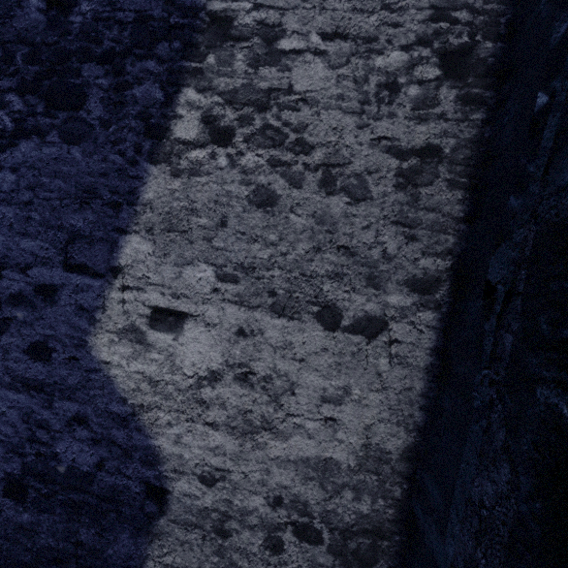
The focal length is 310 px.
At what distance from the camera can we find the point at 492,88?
6.24 ft

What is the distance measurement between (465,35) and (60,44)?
8.81 feet

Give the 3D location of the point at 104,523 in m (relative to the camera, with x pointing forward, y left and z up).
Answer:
(2.08, 1.23, -1.64)

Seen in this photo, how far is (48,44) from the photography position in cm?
214

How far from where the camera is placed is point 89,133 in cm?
211

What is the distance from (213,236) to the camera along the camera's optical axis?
6.66ft

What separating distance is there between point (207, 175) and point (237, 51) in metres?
0.83

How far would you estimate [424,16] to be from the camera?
194 centimetres

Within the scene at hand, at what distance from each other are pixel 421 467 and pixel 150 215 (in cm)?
235

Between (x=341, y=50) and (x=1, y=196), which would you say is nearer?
(x=341, y=50)

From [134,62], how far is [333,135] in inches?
57.4

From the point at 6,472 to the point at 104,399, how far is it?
923 mm

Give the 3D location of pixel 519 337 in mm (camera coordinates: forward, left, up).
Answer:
(1297, -956, -220)

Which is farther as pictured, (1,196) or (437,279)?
(1,196)

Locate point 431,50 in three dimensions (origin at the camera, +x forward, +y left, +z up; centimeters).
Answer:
(193, -90, 143)

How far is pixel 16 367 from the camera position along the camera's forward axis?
84.2 inches

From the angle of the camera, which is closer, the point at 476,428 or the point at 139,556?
the point at 476,428

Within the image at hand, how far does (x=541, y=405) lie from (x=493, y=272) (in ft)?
2.20

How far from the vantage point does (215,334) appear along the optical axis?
2.03 m

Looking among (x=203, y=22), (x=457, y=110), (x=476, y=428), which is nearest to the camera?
(x=476, y=428)

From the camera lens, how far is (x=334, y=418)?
1960 mm

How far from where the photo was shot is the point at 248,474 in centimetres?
200

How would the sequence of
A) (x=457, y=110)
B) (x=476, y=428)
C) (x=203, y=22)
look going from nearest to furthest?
(x=476, y=428) < (x=457, y=110) < (x=203, y=22)
